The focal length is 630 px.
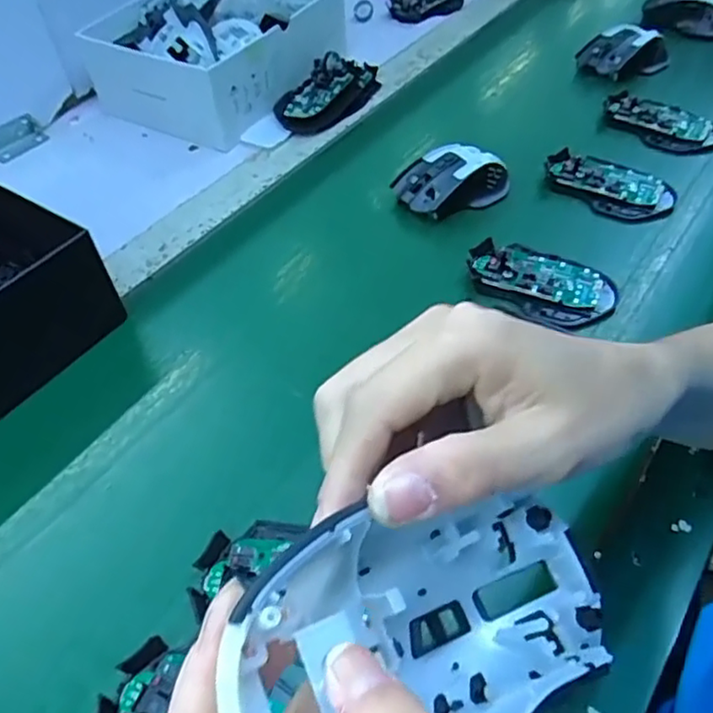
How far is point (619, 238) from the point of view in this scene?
0.540m

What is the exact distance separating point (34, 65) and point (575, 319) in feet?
2.136

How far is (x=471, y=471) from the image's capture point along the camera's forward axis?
0.541 feet

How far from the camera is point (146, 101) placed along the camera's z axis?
685mm

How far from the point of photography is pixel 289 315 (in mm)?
560

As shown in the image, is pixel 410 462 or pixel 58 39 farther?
pixel 58 39

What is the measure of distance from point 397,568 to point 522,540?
0.041 metres

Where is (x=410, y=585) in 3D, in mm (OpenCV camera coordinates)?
(17, 70, 193)

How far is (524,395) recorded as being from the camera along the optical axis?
0.187 meters

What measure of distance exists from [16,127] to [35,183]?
94mm

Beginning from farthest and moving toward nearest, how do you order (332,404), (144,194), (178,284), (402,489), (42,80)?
1. (42,80)
2. (144,194)
3. (178,284)
4. (332,404)
5. (402,489)

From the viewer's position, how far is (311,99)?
0.680m

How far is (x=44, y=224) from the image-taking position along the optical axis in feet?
1.558

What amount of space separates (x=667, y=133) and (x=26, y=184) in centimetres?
64.9

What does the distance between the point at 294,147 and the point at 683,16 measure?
49.3cm

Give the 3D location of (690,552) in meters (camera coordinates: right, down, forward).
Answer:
(0.194, 0.114, 0.368)

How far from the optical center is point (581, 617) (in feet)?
0.608

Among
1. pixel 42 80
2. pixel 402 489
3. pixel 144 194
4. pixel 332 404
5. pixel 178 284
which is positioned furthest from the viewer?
pixel 42 80

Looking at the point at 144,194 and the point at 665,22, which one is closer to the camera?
the point at 144,194

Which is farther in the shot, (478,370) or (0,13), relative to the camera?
(0,13)

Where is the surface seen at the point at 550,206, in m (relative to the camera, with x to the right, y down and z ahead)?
(0.174, -0.134, 0.569)

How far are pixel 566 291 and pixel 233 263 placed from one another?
28.0 centimetres

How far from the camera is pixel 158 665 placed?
0.330 metres
